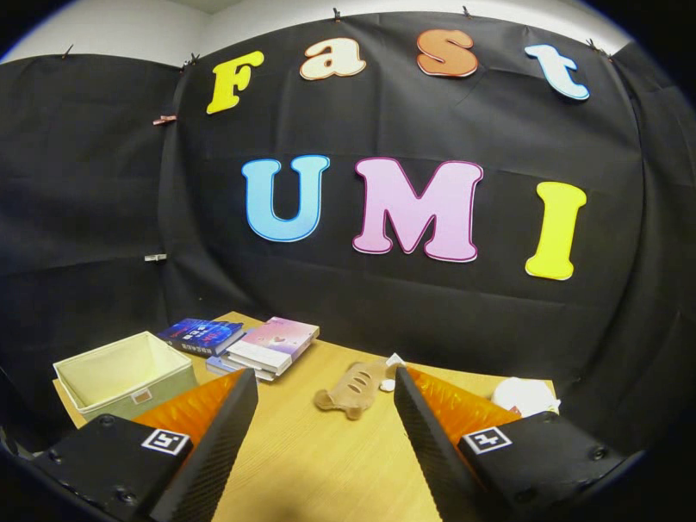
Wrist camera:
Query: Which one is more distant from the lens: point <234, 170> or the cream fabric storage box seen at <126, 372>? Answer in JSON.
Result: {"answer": "point <234, 170>"}
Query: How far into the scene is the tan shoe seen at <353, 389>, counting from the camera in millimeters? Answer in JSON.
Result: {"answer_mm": 526}
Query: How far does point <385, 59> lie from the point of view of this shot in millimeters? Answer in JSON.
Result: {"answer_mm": 634}
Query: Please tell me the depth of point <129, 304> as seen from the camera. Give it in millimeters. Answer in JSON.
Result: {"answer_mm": 915}
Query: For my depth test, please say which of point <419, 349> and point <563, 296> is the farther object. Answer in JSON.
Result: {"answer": "point <419, 349>"}
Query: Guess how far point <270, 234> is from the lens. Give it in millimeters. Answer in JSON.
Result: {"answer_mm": 909}
